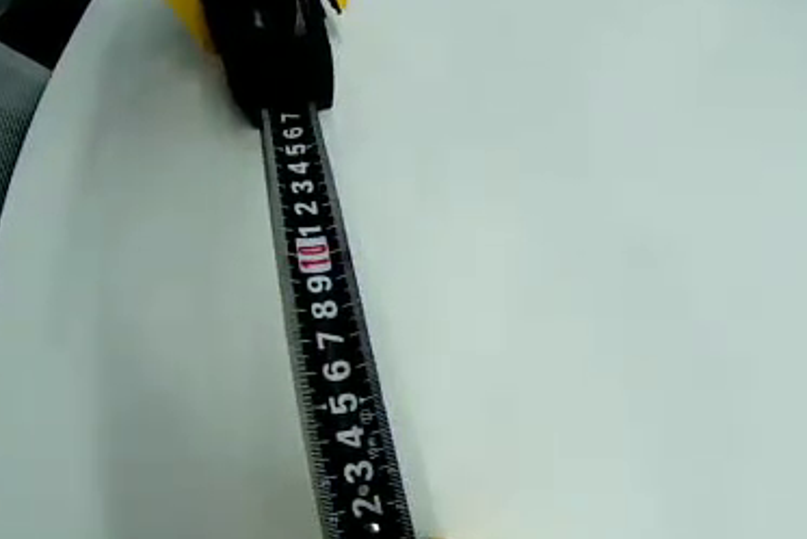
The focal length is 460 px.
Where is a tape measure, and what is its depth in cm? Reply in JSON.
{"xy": [360, 488], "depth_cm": 12.0}
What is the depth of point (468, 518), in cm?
12.7
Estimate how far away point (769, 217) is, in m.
0.151
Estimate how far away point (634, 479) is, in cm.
12.6
